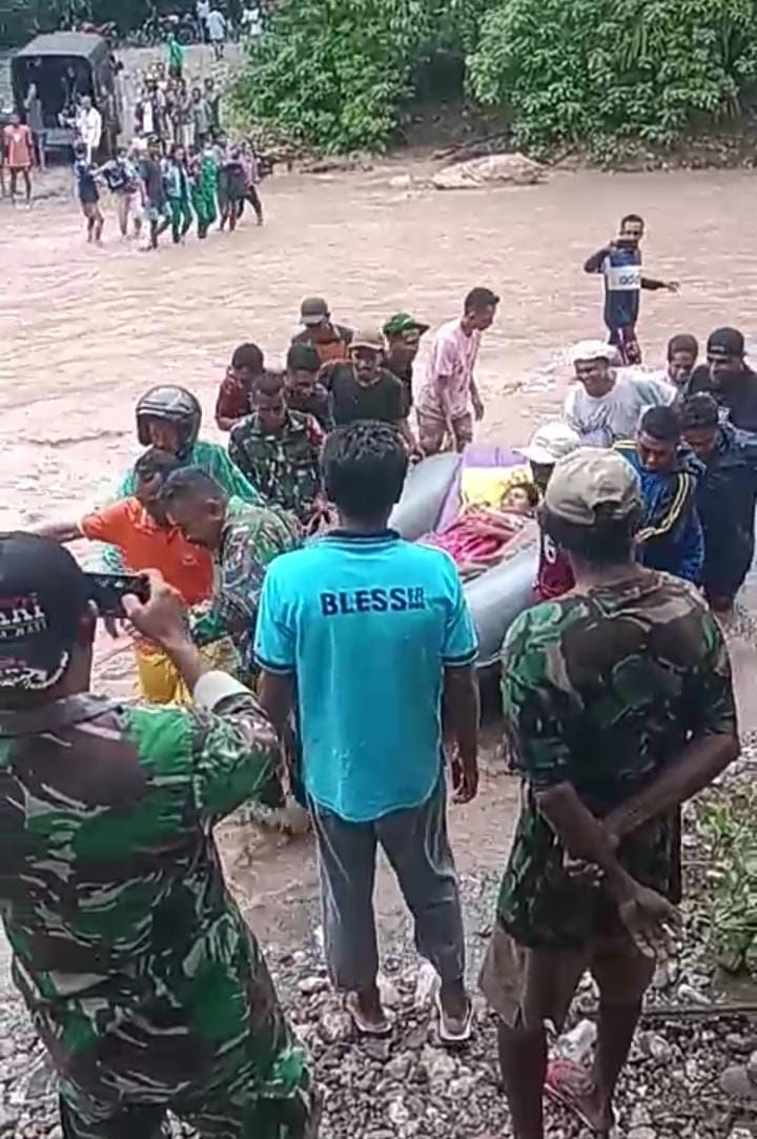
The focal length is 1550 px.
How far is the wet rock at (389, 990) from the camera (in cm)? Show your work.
Endpoints: (379, 971), (387, 1007)
Physical span ≈ 10.0 cm
Span in the image = √((387 − 379)² + (1007 − 971)²) = 37 px
Distance from the camera = focal length × physical span / span in the image = 1550 × 10.0 / 37 = 418.9 cm
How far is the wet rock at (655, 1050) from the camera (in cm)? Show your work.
Endpoints: (639, 1047), (671, 1047)
Physical span ≈ 7.7 cm
Span in the image = 671 − 639 = 32 px
Distance from the camera = focal length × physical span / span in the image = 1550 × 7.7 / 32 = 373.0 cm
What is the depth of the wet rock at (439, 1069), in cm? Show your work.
Endpoints: (440, 1048), (440, 1089)
Physical span ≈ 10.1 cm
Span in the image = 1089 − 1048 = 41 px
Distance from the camera = focal length × physical span / span in the image = 1550 × 10.1 / 41 = 381.8 cm
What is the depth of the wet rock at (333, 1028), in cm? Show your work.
Endpoints: (329, 1007), (329, 1045)
Physical span ≈ 9.9 cm
Span in the image = 1045 − 1007 = 38 px
Distance from the camera = focal length × physical span / span in the image = 1550 × 9.9 / 38 = 403.8 cm
